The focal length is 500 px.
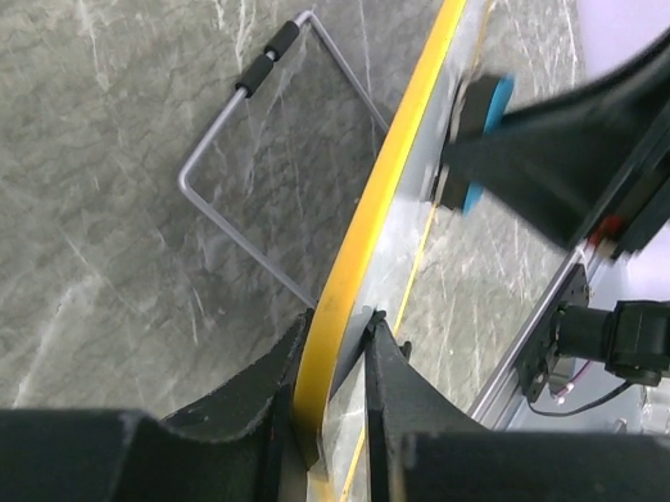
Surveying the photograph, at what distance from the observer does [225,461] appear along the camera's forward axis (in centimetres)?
5.0

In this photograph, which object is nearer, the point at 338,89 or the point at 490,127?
the point at 490,127

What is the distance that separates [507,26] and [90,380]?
0.47m

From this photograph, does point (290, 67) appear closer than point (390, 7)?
Yes

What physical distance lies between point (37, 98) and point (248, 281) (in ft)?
0.44

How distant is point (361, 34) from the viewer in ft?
1.14

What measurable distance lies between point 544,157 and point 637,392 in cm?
91.0

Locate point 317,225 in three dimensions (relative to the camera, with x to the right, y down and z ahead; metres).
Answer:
(-0.011, -0.017, 0.331)

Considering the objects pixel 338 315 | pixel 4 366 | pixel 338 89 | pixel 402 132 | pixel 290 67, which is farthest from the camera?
pixel 338 89

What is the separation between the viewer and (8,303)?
8.41 inches

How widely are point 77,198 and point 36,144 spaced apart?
0.088 ft

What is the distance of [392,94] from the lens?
14.74 inches

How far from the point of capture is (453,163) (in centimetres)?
25.0

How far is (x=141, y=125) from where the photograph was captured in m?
0.25

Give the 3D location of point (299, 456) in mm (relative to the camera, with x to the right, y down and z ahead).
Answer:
(-7, 40, 97)

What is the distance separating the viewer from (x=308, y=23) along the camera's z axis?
0.32 meters

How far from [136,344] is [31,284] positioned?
2.18 inches

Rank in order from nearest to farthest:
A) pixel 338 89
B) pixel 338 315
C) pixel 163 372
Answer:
pixel 338 315
pixel 163 372
pixel 338 89

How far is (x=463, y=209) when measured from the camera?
0.873ft

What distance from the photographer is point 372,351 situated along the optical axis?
11.5 cm

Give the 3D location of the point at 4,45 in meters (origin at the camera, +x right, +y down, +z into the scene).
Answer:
(-0.132, -0.082, 0.209)

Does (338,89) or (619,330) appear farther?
(619,330)

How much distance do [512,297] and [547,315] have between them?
0.09 m
